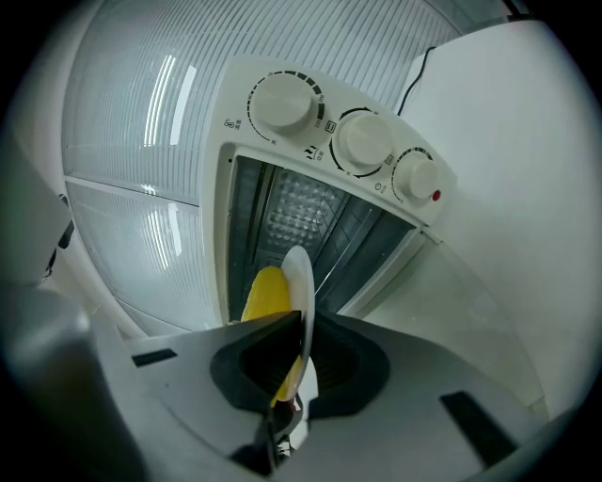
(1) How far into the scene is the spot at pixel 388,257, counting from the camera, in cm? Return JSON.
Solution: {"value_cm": 19.2}
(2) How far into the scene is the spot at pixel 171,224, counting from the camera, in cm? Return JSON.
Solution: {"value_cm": 38.8}
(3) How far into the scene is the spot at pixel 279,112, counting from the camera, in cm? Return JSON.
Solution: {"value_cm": 6.6}
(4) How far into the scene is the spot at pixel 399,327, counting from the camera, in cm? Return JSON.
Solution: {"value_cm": 16.4}
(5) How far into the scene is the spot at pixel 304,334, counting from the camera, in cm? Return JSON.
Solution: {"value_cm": 9.6}
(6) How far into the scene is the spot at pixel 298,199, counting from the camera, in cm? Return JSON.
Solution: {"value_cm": 35.1}
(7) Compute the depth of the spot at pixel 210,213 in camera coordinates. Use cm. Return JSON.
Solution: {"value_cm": 11.0}
